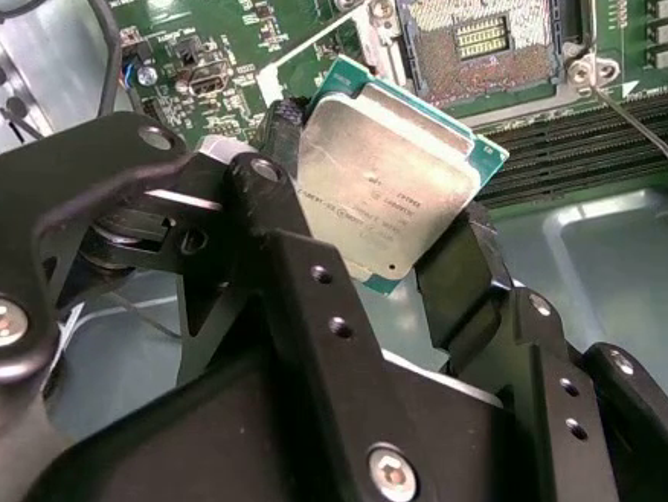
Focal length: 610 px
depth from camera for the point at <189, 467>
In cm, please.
6
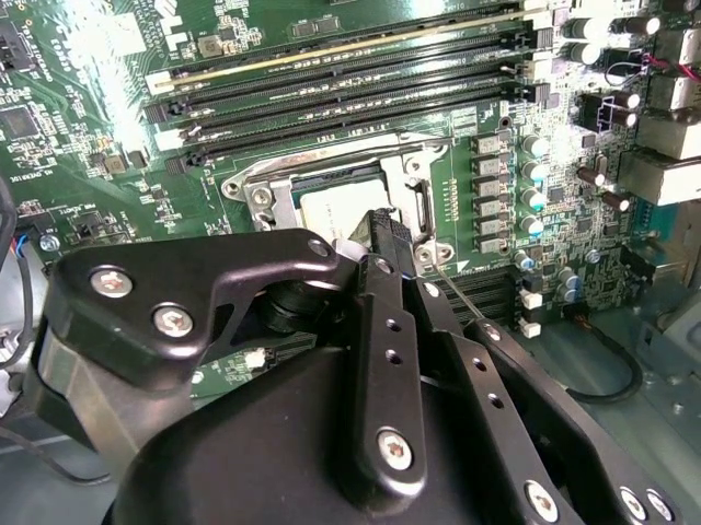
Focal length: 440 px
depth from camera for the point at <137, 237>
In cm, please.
20
